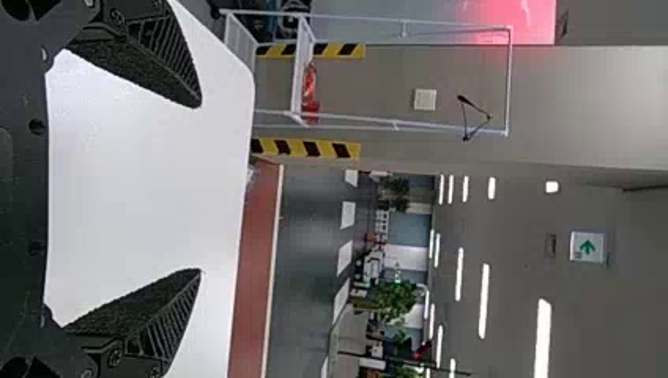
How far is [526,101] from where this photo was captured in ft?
6.230

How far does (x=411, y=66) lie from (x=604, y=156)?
1152 millimetres

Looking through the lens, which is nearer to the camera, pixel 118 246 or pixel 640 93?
pixel 118 246

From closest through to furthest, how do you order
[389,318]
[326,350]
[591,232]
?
[591,232]
[326,350]
[389,318]

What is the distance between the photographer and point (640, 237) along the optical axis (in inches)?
91.01

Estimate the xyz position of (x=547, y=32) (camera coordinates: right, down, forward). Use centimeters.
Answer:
(127.0, -92.6, 201.1)

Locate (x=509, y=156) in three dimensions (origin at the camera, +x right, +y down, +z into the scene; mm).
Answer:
(981, -173, 1899)

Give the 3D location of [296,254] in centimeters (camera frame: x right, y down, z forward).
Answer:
(-42.6, 76.5, 391.4)

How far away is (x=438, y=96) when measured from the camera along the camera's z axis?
200.5cm

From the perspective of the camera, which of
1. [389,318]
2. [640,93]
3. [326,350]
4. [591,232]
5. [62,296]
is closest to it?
[62,296]

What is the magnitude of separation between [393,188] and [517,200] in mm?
10406

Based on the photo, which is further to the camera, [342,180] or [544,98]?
[342,180]

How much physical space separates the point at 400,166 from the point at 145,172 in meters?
2.155

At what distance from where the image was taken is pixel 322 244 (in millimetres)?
5287

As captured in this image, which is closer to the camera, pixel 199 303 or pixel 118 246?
pixel 118 246

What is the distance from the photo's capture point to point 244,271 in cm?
250.4

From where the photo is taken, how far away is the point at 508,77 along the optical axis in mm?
1792

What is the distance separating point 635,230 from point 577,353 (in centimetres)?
130.3

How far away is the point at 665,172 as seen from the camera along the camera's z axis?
178.3 centimetres

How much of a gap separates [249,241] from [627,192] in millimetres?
2800

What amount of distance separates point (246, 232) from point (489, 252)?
4979mm

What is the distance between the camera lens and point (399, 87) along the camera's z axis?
2.056 metres

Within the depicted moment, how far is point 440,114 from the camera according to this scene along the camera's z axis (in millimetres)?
1998
